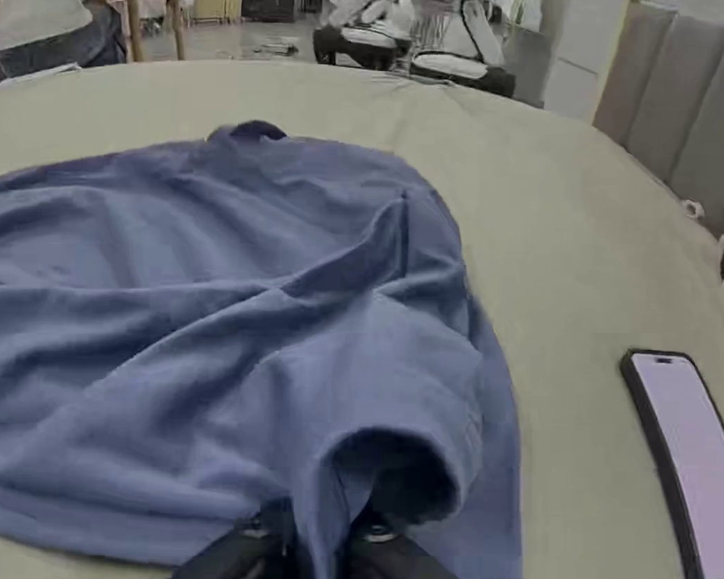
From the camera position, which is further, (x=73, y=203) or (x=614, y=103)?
(x=614, y=103)

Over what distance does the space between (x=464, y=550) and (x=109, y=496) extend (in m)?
0.130

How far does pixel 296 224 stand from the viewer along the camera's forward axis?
227mm

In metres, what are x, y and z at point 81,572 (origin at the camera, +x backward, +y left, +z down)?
(-0.091, 0.098, 0.098)

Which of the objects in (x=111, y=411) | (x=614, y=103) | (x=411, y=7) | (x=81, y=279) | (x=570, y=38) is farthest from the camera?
(x=411, y=7)

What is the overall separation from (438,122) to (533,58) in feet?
9.452

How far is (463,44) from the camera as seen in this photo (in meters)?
2.768

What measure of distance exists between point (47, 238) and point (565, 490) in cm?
32.2

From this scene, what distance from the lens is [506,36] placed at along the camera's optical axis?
2538mm

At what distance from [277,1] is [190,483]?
25.056ft

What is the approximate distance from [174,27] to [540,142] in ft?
6.857

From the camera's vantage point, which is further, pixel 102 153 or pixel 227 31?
pixel 227 31

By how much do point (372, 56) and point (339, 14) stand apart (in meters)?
0.486

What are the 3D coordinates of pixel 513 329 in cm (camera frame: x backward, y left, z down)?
(-22.4, -9.0, 2.2)

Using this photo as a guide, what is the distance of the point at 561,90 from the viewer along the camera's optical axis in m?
2.387

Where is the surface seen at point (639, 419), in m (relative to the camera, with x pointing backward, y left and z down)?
(-0.189, -0.165, 0.071)

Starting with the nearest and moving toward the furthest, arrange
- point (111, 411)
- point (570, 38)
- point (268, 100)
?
point (111, 411)
point (268, 100)
point (570, 38)

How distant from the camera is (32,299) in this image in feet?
0.498

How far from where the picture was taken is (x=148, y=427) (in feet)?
0.407

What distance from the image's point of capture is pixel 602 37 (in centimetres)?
205.7

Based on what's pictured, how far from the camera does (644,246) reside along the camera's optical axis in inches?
13.89

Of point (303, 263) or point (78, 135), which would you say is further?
point (78, 135)

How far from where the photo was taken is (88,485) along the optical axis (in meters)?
0.104
